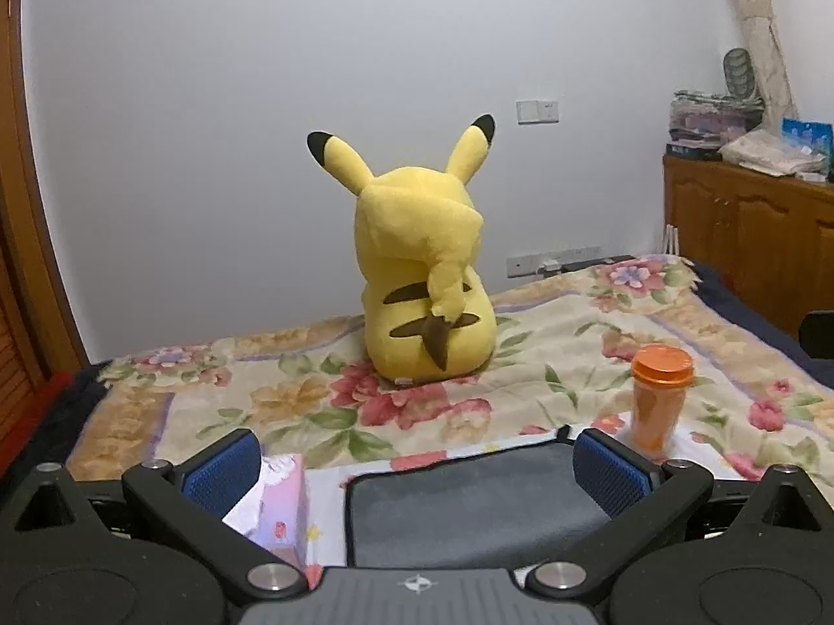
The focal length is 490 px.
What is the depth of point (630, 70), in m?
1.65
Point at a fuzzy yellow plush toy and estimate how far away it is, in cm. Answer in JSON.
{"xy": [417, 223], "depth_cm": 73.0}
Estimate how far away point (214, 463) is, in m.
0.11
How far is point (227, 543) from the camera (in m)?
0.07
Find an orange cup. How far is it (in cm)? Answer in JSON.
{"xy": [664, 371], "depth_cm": 50.6}
